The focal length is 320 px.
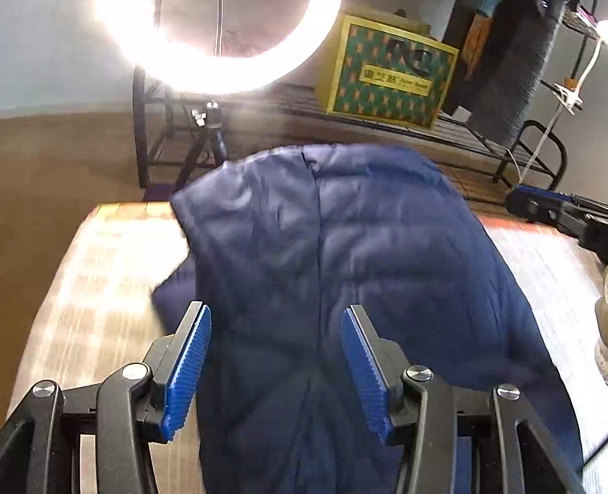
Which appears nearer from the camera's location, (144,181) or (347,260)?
(347,260)

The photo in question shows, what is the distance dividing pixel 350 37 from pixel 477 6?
1.064 feet

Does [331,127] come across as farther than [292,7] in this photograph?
Yes

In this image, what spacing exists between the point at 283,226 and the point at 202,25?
30.71 inches

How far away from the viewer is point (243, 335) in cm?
18.8

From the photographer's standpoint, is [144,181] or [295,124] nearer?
[144,181]

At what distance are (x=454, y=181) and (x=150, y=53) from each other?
47.36 inches

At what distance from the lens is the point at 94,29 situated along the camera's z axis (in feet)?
2.697

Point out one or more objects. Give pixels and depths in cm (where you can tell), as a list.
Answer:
- large dark blue quilted jacket (349,276): 22.2 cm
- black wire rack (397,130)
- light mat-covered table (100,297): 23.6 cm
- yellow-green box (391,69): 70.2 cm

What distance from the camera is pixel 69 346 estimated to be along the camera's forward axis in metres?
0.196

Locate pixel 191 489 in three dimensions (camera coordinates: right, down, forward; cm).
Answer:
(-6.6, 15.7, 15.1)

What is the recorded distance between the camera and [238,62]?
0.314 meters

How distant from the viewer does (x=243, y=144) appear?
1005 mm

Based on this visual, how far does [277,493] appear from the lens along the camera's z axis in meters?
0.139

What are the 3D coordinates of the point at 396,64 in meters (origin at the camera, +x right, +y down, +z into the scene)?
(0.246, -0.458, 0.693)

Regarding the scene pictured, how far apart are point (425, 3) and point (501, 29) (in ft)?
0.919

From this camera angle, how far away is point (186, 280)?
0.798 ft

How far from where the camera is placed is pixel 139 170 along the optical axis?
758 mm
